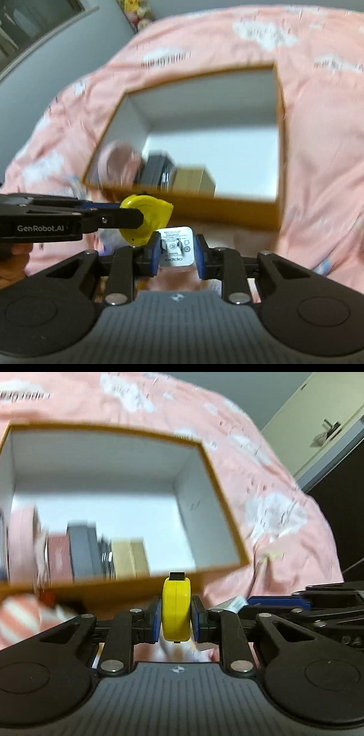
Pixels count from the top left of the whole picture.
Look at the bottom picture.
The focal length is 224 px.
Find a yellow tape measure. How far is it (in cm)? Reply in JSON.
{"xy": [175, 608], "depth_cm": 12.8}
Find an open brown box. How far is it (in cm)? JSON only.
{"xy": [105, 588], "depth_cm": 18.3}
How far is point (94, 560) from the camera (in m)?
0.209
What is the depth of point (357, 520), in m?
1.381
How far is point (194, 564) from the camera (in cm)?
34.2
